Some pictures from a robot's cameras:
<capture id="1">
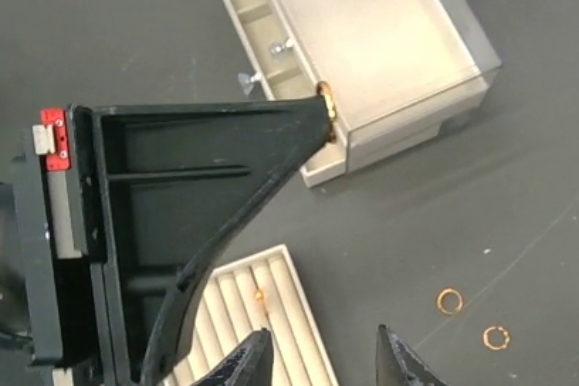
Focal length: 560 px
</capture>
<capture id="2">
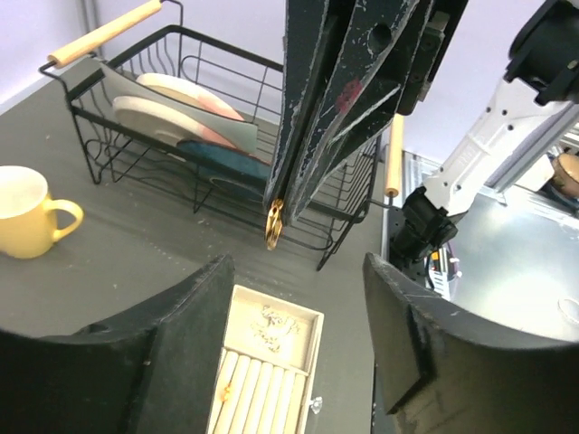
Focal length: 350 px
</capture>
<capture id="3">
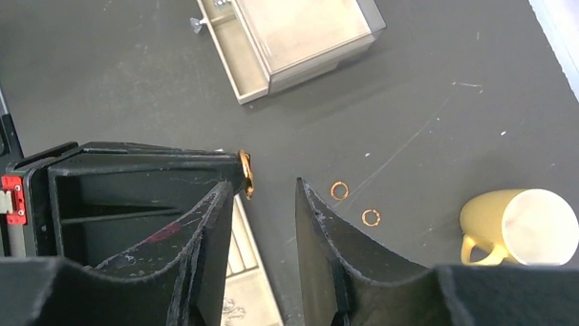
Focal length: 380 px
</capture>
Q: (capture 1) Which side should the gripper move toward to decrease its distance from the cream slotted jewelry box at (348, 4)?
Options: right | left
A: right
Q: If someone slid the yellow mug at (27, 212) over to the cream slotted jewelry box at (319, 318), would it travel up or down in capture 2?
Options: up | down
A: down
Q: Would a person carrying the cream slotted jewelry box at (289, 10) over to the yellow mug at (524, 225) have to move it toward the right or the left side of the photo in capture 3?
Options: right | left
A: right
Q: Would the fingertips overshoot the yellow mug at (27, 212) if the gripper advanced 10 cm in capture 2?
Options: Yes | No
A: No
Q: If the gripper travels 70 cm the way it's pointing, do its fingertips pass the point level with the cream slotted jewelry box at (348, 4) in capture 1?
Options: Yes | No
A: Yes
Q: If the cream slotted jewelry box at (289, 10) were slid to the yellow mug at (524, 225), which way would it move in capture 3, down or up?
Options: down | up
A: down
